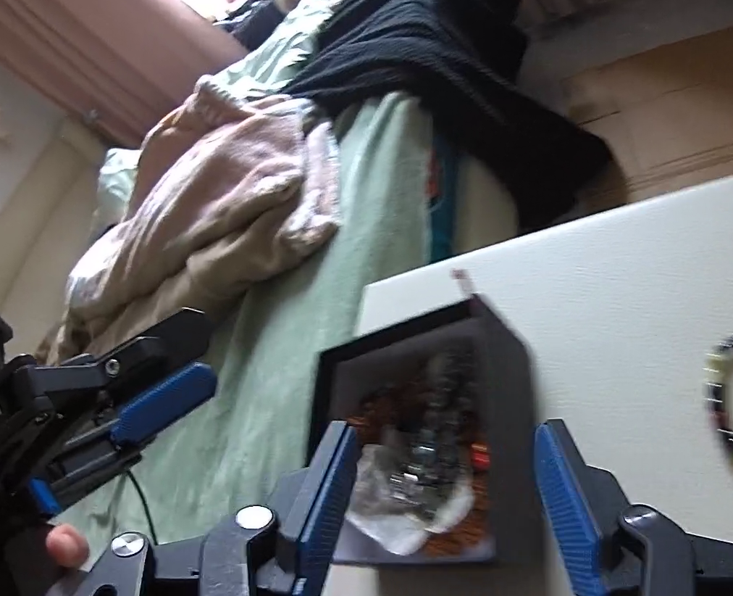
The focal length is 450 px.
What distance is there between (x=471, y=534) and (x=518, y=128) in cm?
64.5

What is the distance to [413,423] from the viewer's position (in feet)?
0.702

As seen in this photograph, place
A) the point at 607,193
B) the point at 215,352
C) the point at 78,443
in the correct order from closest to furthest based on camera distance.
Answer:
the point at 78,443, the point at 215,352, the point at 607,193

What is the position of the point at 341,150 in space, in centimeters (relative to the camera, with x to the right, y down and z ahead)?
(-3.6, -18.6, 54.7)

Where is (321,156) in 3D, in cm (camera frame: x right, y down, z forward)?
(-5.8, -17.0, 52.3)

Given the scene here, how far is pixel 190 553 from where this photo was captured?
0.226ft

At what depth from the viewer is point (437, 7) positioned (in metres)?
0.749

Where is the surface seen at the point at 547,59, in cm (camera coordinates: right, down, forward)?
(51.3, -73.3, 113.2)

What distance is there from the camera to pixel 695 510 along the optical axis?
127 millimetres

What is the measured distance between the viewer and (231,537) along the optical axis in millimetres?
69

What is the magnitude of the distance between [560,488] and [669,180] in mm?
819

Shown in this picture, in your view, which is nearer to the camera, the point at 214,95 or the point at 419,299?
the point at 419,299

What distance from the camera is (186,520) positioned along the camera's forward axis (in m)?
0.367

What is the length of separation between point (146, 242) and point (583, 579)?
1.948 feet

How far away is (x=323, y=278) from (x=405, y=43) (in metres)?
0.420

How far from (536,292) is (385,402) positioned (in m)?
0.104

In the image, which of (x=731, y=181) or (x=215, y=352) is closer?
(x=731, y=181)

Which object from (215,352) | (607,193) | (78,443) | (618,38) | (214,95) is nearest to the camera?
(78,443)

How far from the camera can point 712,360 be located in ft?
0.491

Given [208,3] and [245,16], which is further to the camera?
[208,3]

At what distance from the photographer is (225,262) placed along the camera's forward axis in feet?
1.477

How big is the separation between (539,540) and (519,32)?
1.071m

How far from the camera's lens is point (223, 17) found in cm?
186.5
